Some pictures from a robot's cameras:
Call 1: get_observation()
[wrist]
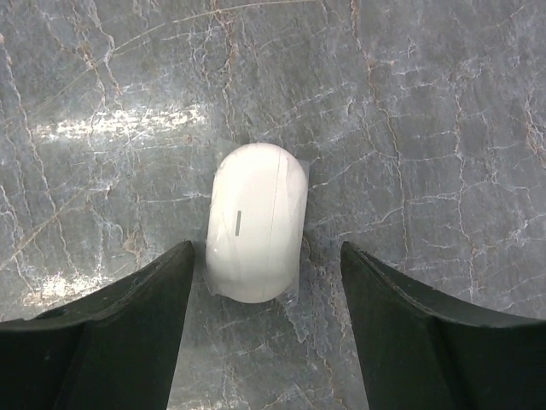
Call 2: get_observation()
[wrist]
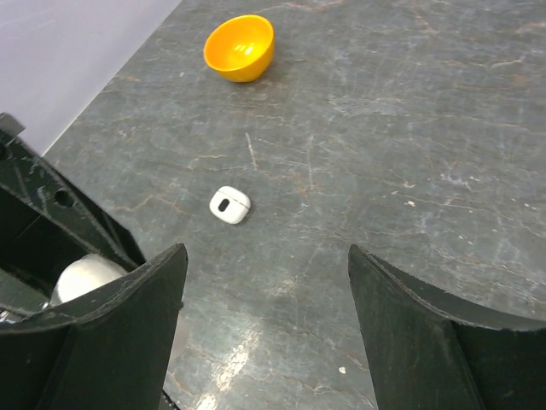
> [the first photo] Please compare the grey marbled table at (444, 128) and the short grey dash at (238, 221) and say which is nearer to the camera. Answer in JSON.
{"value": "short grey dash"}
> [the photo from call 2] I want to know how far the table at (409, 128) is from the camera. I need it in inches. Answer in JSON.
{"value_in": 17.0}
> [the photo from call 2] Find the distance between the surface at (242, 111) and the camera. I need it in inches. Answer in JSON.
{"value_in": 20.7}
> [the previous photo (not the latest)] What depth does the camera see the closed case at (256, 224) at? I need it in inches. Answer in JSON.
{"value_in": 5.2}
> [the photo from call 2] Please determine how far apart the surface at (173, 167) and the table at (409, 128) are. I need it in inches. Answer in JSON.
{"value_in": 13.7}
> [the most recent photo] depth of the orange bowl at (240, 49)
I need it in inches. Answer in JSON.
{"value_in": 21.3}
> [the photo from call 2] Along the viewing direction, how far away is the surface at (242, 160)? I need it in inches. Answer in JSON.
{"value_in": 19.2}
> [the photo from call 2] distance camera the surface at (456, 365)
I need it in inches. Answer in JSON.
{"value_in": 2.5}
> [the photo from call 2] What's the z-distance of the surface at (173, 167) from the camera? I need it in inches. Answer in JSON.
{"value_in": 20.5}
